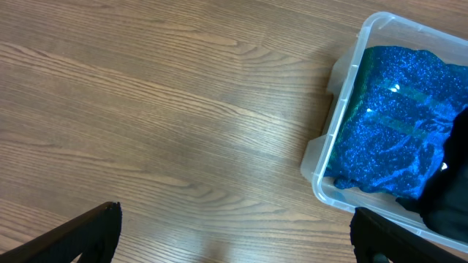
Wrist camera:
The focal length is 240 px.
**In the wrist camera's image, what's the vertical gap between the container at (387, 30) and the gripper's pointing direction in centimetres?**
Up by 5.5 cm

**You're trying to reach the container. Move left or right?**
Right

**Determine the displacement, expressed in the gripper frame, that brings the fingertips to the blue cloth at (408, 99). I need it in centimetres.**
Right by 23.9 cm / down by 3.0 cm / forward by 24.1 cm

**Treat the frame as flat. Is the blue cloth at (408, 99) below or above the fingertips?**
Above

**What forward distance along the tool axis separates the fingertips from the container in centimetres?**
29.6 cm

